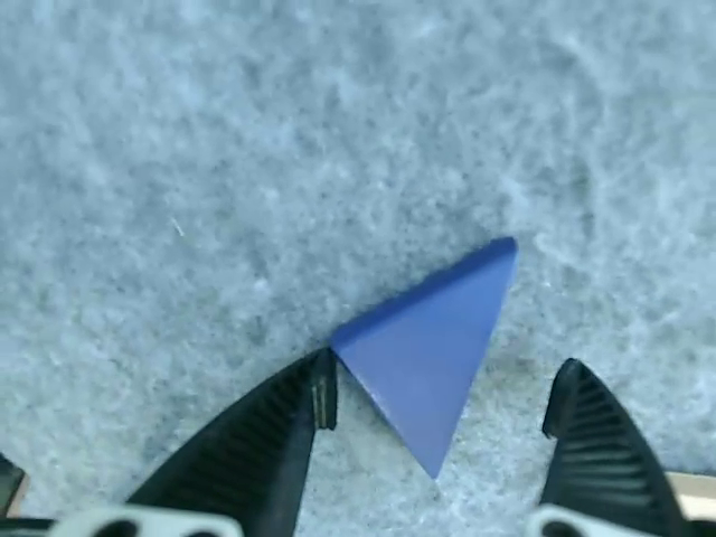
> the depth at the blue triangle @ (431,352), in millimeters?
110 millimeters
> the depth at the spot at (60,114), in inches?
4.0 inches
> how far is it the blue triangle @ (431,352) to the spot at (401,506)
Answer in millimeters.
58 millimeters
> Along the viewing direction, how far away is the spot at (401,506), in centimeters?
14.2 centimeters
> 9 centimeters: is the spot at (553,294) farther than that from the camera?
yes
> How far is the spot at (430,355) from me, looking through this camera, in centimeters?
11.0 centimeters
